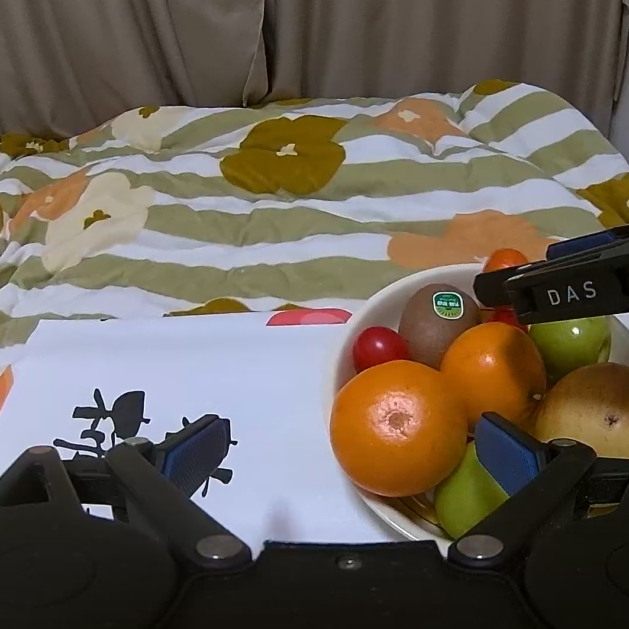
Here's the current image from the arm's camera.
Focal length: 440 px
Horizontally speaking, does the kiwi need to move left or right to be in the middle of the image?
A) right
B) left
B
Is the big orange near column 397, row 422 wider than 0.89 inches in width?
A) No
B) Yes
B
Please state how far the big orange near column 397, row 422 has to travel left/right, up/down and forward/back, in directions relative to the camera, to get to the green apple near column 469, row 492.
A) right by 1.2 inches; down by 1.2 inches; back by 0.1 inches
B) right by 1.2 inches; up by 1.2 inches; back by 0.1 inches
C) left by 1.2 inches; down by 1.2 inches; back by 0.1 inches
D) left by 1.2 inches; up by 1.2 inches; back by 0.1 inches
A
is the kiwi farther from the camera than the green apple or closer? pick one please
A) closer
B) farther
B
